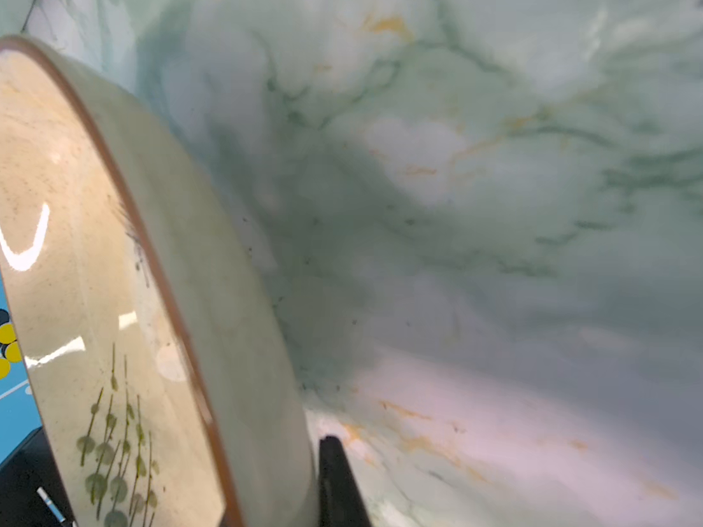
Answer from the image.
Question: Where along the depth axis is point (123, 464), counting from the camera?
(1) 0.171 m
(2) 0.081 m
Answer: 1

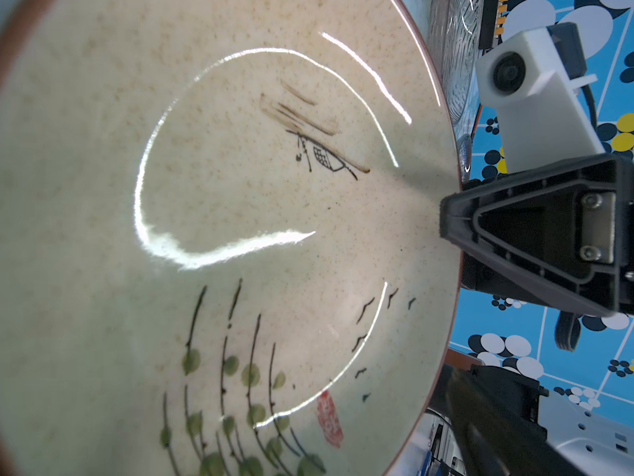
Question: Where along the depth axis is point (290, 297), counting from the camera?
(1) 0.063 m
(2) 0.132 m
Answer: 2

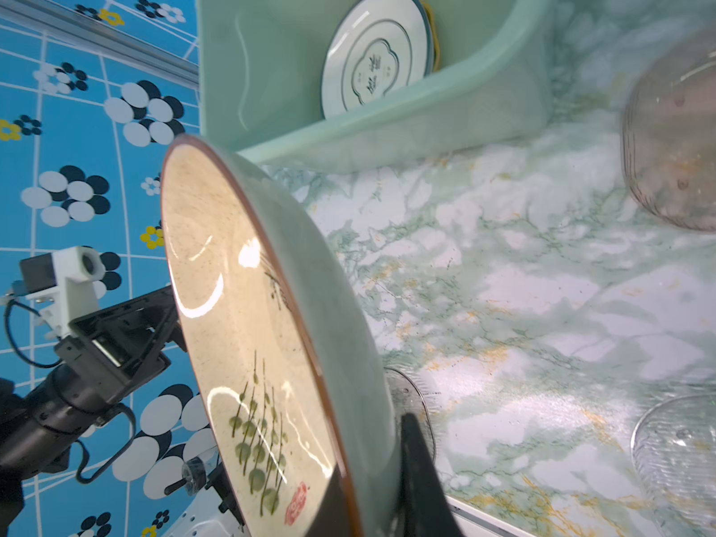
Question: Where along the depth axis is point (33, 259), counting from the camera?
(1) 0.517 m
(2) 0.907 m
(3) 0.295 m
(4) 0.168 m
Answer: 3

